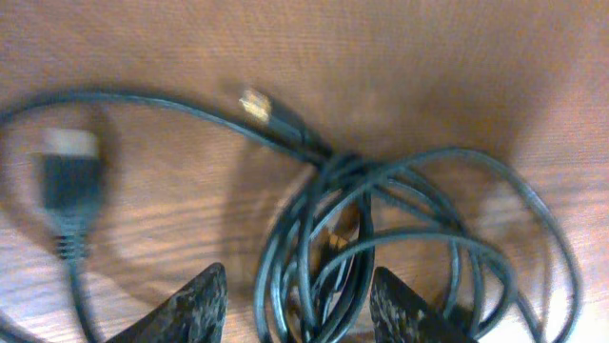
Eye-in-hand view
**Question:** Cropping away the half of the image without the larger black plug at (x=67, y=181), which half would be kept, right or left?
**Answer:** left

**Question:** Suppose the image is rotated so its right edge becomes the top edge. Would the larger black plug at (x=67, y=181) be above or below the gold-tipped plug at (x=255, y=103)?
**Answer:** below

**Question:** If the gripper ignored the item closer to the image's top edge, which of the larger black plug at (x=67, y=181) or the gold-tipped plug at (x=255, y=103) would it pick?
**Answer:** the larger black plug

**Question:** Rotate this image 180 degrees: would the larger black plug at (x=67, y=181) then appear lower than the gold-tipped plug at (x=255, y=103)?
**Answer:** no

